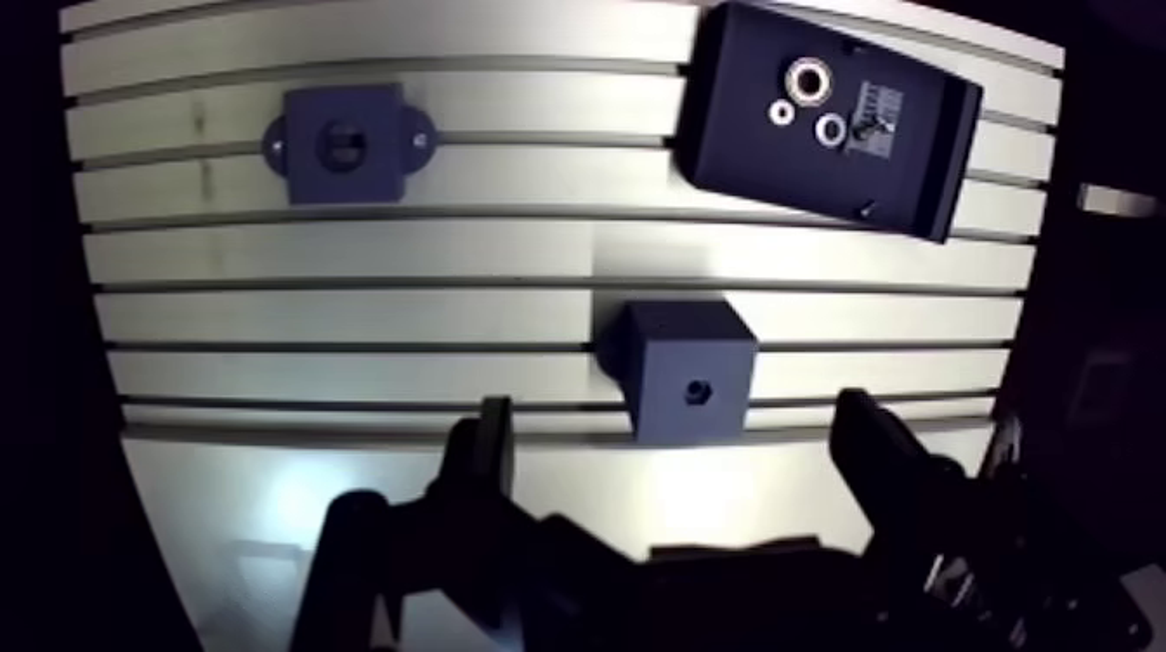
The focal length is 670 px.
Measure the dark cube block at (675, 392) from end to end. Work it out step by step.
Physical size ≈ 9.9 cm
Edges: (675, 300), (675, 444)
Apparent size = 444 − 300 = 144 px
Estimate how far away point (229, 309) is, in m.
0.454
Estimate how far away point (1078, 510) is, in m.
1.964
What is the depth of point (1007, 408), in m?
0.548
